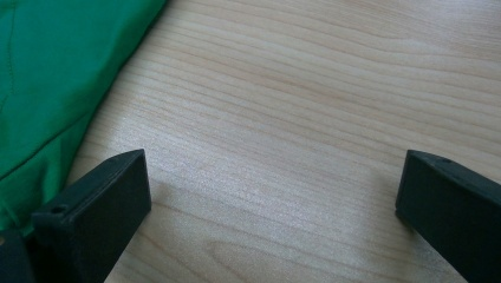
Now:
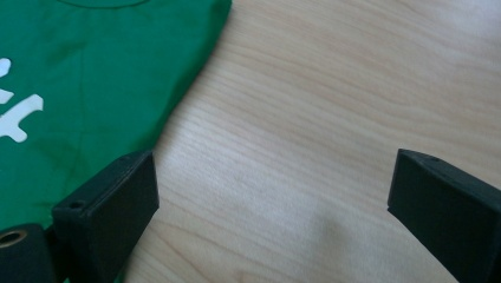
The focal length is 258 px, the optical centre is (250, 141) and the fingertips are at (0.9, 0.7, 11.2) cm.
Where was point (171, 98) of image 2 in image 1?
[117, 48]
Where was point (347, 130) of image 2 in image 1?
[333, 69]
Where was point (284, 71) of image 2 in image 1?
[253, 16]
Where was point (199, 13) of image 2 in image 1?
out of view
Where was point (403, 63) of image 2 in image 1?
out of view
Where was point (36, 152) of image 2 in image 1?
out of view
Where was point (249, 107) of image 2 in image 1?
[215, 56]
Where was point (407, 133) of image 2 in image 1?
[402, 67]
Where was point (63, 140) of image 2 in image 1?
out of view
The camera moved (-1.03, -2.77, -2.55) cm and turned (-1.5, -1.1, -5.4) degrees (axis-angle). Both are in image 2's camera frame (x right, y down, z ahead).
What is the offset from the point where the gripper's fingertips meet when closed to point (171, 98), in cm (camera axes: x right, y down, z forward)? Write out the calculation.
In image 1: (117, 48)
Lens distortion: small
Without the rotation = (117, 48) rotated by (1.5, 1.1, 5.4) degrees = (131, 29)
Disparity in y = 29 - 98 = -69 px
Pixels from centre = 29 - 141 = -112 px
Depth = (focal length * move down - pixels from centre * move ahead) / disparity = (258 * (-2.77) - (-112) * (-2.55)) / (-69) = (-714.66 - 285.6) / (-69) = -1000.26 / (-69) = 14.5 cm
Right of the camera = (x - centre x) * depth / focal length = (171 - 250) * 14.5 / 258 = -4.4 cm
Down from the camera = (y - centre y) * depth / focal length = (98 - 141) * 14.5 / 258 = -2.4 cm
Offset = (right, down, depth) - fingertips = (-4.4, -2.4, 14.5) - (0.9, 0.7, 11.2) = (-5.3, -3.1, 3.3) cm
Would closing now pinch that exact spot? no
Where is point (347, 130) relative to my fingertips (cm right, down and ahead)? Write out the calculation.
In image 1: (333, 69)
Lens distortion: small
Without the rotation = (333, 69) rotated by (1.5, 1.1, 5.4) degrees = (346, 70)
Disparity in y = 70 - 130 = -60 px
Pixels from centre = 70 - 141 = -71 px
Depth = (focal length * move down - pixels from centre * move ahead) / disparity = (258 * (-2.77) - (-71) * (-2.55)) / (-60) = (-714.66 - 181.05) / (-60) = -895.71 / (-60) = 14.9 cm
Right of the camera = (x - centre x) * depth / focal length = (347 - 250) * 14.9 / 258 = 5.6 cm
Down from the camera = (y - centre y) * depth / focal length = (130 - 141) * 14.9 / 258 = -0.6 cm
Offset = (right, down, depth) - fingertips = (5.6, -0.6, 14.9) - (0.9, 0.7, 11.2) = (4.7, -1.3, 3.7) cm
Would closing now pinch that exact spot? no
